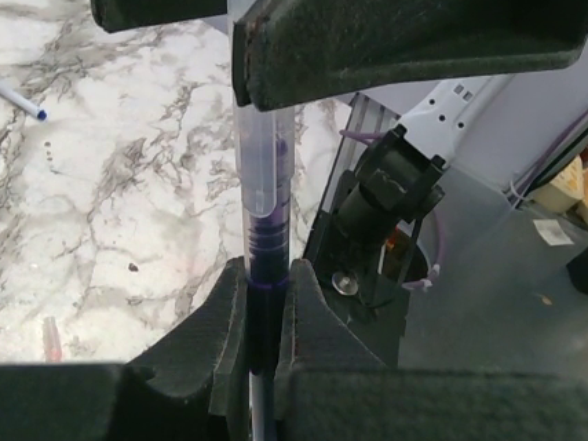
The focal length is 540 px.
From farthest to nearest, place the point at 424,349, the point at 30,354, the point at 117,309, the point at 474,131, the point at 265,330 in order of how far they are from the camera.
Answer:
the point at 474,131, the point at 424,349, the point at 117,309, the point at 30,354, the point at 265,330

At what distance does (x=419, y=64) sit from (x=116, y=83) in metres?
0.587

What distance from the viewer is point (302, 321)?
99 millimetres

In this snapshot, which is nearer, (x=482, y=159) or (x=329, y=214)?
(x=329, y=214)

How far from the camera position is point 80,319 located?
42.2 cm

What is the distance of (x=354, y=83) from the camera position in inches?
3.27

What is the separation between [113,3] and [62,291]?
38.2 centimetres

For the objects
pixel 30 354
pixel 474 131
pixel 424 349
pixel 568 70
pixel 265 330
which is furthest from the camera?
pixel 474 131

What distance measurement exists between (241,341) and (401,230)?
60.0cm

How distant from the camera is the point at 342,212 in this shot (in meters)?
0.604

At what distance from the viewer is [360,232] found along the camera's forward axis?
0.592 m

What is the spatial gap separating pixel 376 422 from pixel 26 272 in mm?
449

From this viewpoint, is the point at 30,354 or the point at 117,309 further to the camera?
the point at 117,309

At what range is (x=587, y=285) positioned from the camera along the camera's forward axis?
766mm

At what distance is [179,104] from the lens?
2.122 ft

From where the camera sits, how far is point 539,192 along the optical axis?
859 mm

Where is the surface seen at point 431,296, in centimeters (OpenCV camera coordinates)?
(15.9, 8.8, 62.3)

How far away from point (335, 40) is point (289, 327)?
0.163 feet

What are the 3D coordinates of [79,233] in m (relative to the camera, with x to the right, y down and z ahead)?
(-0.186, 0.011, 0.469)

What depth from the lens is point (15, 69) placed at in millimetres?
562

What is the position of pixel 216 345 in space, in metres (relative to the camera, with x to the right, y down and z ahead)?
(-0.013, 0.020, 0.088)

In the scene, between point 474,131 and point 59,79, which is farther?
point 474,131

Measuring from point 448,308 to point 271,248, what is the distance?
0.549 meters
